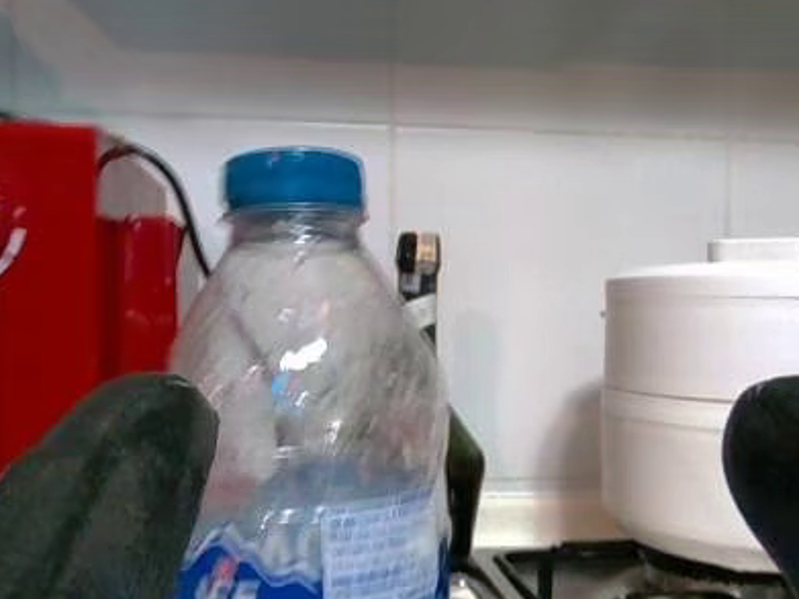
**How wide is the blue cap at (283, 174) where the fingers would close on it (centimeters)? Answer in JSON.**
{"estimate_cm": 1.2}

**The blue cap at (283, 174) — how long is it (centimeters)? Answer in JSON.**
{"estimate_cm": 2.8}

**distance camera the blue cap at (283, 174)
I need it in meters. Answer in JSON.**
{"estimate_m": 0.169}

